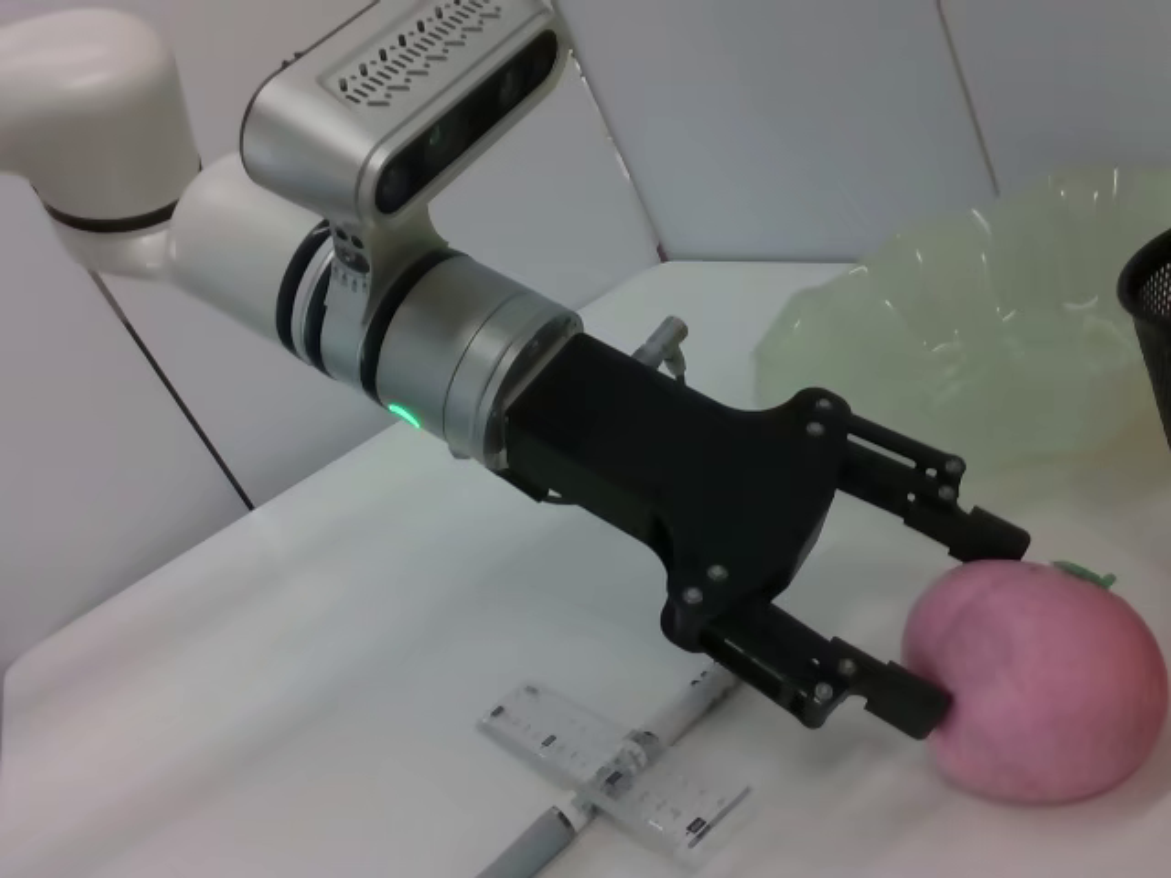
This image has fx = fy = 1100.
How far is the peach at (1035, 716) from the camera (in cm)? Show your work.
Real span ~ 6.2 cm
Opposite edges: (1035, 564), (1035, 803)
Span in the image = 803 - 564 = 239 px
Distance = focal length * real span / span in the image = 1100 * 6.2 / 239 = 28.5 cm
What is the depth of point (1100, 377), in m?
0.459
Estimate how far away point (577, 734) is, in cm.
41.1
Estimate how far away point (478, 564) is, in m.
0.582
